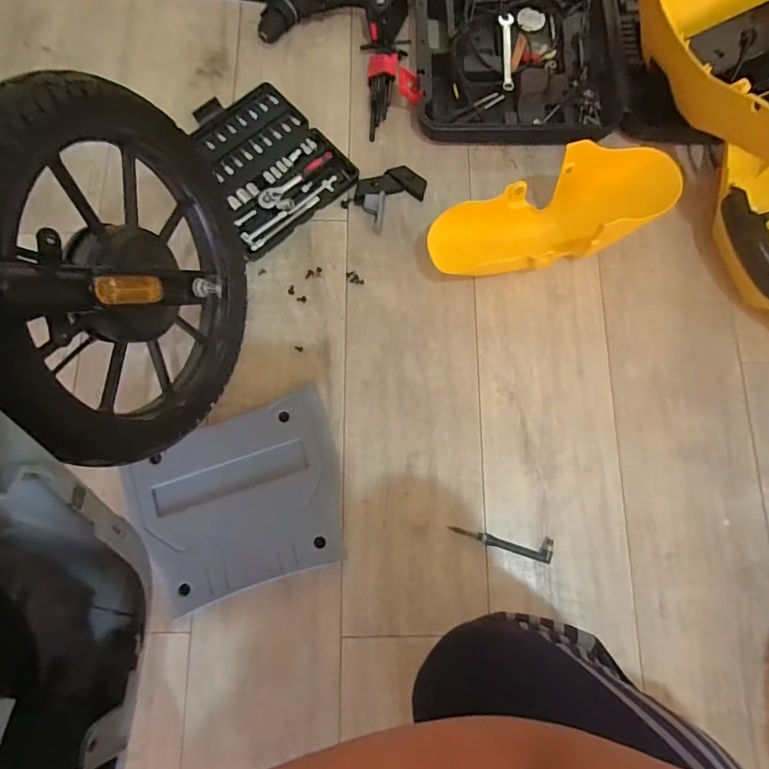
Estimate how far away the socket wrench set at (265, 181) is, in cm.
77.0
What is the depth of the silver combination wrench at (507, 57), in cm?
80.0
